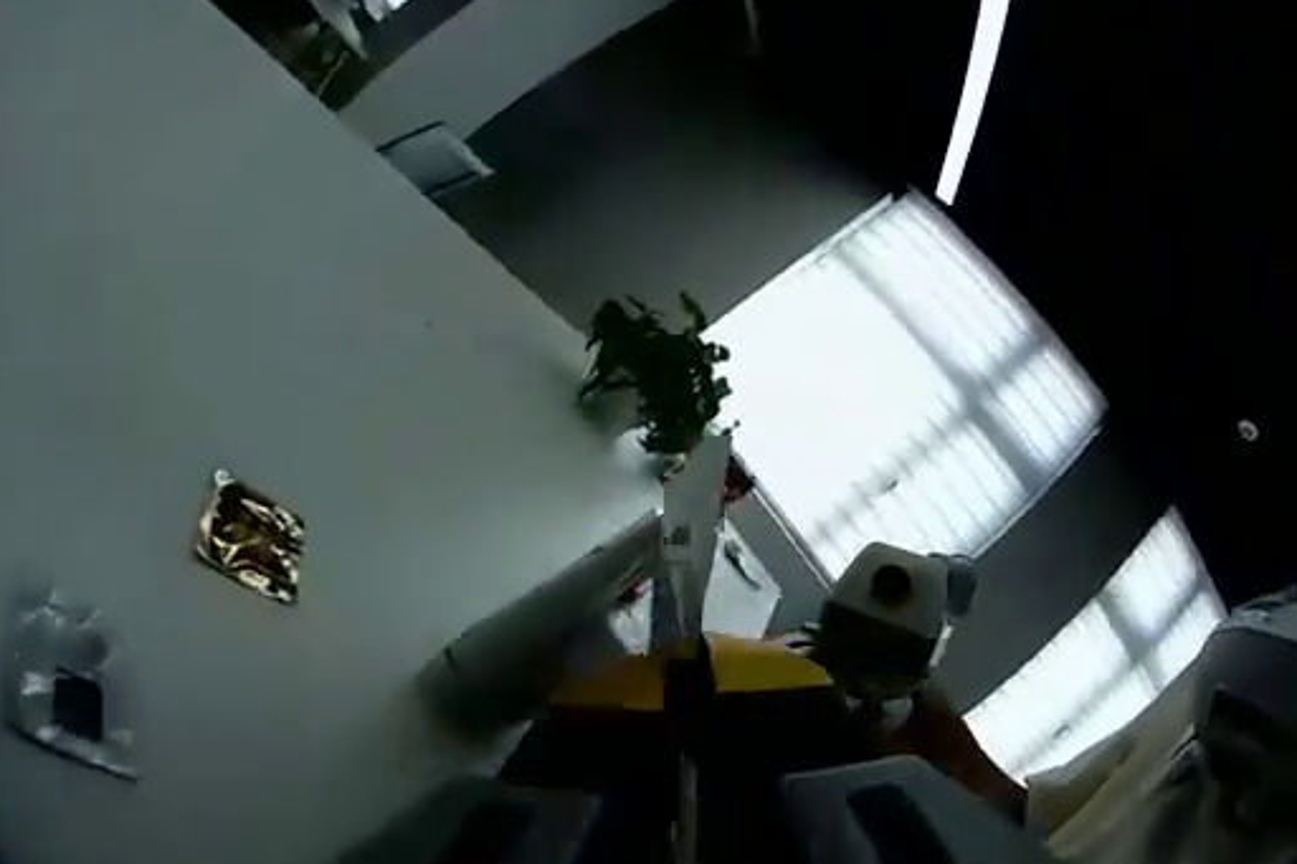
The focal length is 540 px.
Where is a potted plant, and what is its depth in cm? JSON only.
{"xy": [644, 358], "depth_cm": 111.7}
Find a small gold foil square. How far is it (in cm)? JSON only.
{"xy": [249, 535], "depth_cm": 20.0}
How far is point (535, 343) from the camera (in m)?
1.157
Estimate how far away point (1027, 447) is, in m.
2.293
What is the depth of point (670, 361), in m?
1.117
